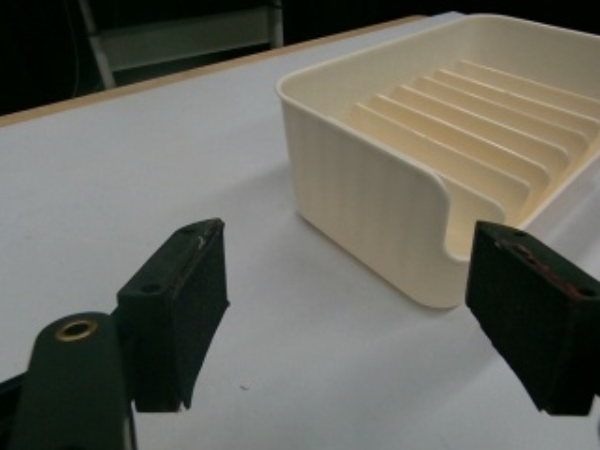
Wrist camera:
Estimate the camera's range to the spot at (349, 169). In millimeters, please.
=> The spot at (349, 169) has a depth from the camera of 206 mm.
Estimate the camera's range to the spot at (597, 53). In millimeters, please.
=> The spot at (597, 53) has a depth from the camera of 279 mm.
Estimate the camera's range to the spot at (312, 179). In millimeters, please.
=> The spot at (312, 179) has a depth from the camera of 239 mm.
Estimate the camera's range to the spot at (488, 182). In millimeters, please.
=> The spot at (488, 182) has a depth from the camera of 218 mm.
Estimate the camera's range to the spot at (160, 306). In millimeters, please.
=> The spot at (160, 306) has a depth from the camera of 68 mm.
